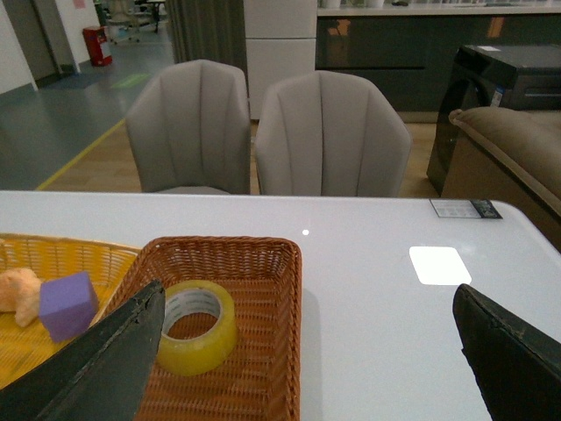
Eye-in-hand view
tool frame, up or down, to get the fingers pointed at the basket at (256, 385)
The gripper should go down.
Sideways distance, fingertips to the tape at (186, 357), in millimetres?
Should be 117 mm to the left.
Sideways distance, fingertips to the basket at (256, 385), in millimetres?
Should be 38 mm to the left.
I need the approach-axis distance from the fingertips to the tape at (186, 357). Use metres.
It's 0.186 m.
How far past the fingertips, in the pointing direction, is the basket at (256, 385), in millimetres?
Roughly 180 mm.
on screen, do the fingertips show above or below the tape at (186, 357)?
The fingertips appear above the tape at (186, 357) in the 2D image.
